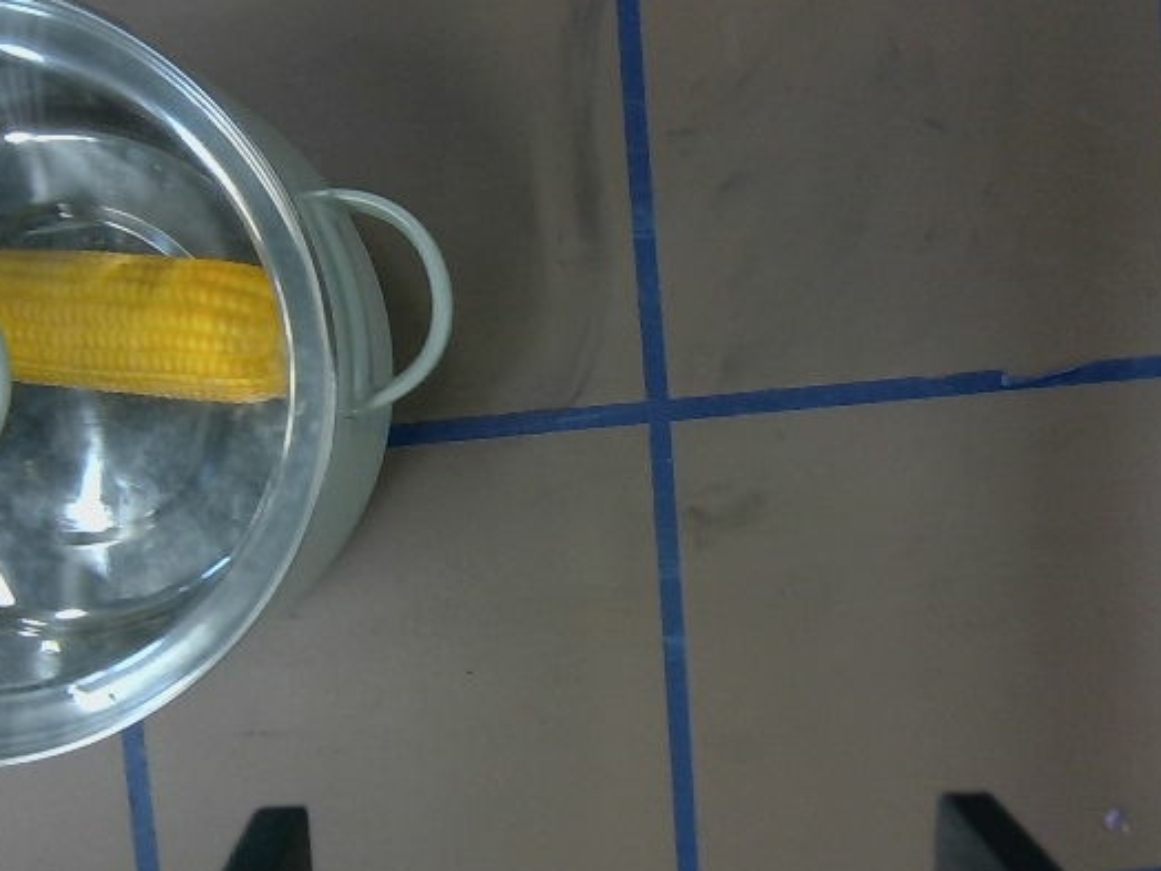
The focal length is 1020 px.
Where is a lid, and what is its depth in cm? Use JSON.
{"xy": [78, 431], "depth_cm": 40.2}
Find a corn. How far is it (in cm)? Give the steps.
Location: (176, 329)
Edges: (99, 389), (108, 254)
Size in pixels = sqrt((108 - 99)^2 + (389 - 254)^2) = 135 px
True size ≈ 4.7 cm
Depth = focal length * true size / size in pixels = 1020 * 4.7 / 135 = 35.5 cm
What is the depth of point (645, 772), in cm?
46.0
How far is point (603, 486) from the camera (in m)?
0.45
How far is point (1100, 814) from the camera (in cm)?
46.7
